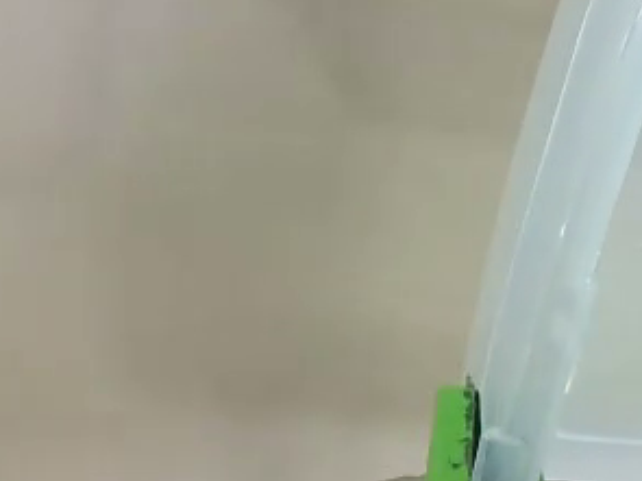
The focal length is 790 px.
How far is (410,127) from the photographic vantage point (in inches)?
12.39

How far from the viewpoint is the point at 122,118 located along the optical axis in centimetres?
30.7

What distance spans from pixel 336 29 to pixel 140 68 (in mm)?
78

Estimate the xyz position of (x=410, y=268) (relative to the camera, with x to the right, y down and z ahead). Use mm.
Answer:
(38, 12, 337)

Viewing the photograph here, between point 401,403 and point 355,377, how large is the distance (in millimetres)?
26

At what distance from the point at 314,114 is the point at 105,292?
118 millimetres

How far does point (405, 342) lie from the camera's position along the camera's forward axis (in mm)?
350

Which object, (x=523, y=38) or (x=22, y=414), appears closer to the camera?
(x=523, y=38)

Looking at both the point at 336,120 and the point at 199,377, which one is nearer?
the point at 336,120

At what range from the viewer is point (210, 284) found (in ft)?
1.096

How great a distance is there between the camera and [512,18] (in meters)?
0.301

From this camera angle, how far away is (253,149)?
31.4 cm

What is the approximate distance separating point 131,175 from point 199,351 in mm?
84

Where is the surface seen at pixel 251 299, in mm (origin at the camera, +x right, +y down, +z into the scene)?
(-30, 25, 338)

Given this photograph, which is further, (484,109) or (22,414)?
(22,414)

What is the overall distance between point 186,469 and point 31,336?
9.7cm

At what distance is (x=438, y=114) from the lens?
313 mm

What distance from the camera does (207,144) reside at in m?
0.313

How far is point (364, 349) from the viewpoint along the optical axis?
350 millimetres

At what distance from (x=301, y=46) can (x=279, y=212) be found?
0.068m

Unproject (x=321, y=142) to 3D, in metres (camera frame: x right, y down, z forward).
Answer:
(0.000, -0.039, 0.315)
